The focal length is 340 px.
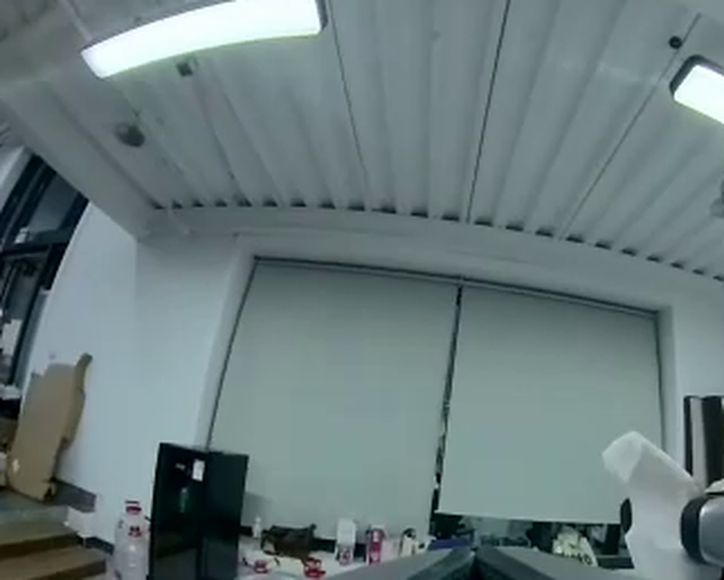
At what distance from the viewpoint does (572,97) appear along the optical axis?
149.5cm

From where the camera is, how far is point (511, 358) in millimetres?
2422

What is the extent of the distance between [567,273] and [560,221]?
40.8 centimetres

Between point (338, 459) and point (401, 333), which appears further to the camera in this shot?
point (401, 333)

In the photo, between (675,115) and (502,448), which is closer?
(675,115)

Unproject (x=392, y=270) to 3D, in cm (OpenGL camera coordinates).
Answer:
(24.9, 16.5, -294.8)

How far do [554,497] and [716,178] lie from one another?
2512 mm

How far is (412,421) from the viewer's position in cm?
236.2

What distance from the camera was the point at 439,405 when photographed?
2375 mm

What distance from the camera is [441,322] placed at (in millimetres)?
2662

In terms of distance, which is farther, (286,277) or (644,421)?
(286,277)

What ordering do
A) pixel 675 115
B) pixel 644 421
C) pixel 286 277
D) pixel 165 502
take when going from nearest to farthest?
1. pixel 675 115
2. pixel 165 502
3. pixel 644 421
4. pixel 286 277

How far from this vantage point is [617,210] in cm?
200.1

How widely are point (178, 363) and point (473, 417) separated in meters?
2.389

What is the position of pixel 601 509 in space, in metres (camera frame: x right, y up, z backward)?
(1.734, -1.607, -1.746)

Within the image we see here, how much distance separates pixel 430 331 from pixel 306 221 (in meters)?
1.355

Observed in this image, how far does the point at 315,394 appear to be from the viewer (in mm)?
2599

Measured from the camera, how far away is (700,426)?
155.8cm

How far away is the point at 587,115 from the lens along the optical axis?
1.535 meters

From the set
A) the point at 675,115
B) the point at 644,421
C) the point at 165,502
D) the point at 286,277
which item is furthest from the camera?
the point at 286,277

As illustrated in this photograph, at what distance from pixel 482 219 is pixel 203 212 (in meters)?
2.459

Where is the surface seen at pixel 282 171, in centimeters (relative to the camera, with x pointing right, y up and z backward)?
(-60.6, 87.9, -268.3)

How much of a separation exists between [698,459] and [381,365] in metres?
2.592
